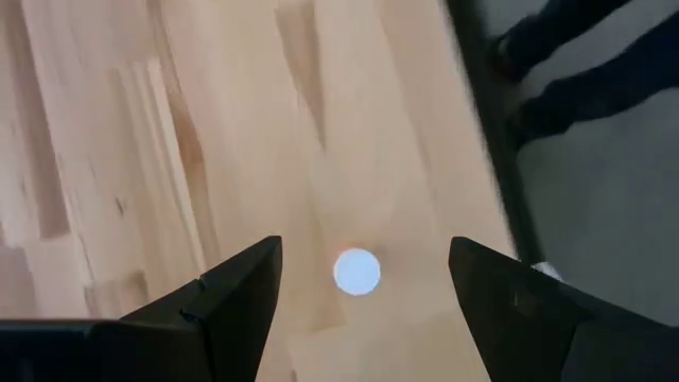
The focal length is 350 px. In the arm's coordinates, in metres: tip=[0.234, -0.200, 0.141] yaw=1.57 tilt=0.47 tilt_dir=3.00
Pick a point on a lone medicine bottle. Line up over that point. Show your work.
Lone medicine bottle: pixel (357, 272)
Going straight down, the gripper lands at: (340, 242)
Error right in the picture ≈ 0.005 m
Error up in the picture ≈ -0.016 m
Picture right, in the arm's axes = (cos(yaw), sin(yaw)) = (cos(1.57), sin(1.57)) = (0.001, 1.000)
Picture up, in the arm's axes = (-sin(yaw), cos(yaw)) = (-1.000, 0.001)
Move = error right * picture right + error up * picture up = 0.005 * (0.001, 1.000) + (-0.016) * (-1.000, 0.001) = (0.016, 0.005) m
Target = tip + move = (0.234, -0.200) + (0.016, 0.005) = (0.250, -0.195) m
Distance to move = sqrt(0.016^2 + 0.005^2) = 0.017 m
Lined up before moving (within 0.02 m)? 0.017 < 0.02, so yes
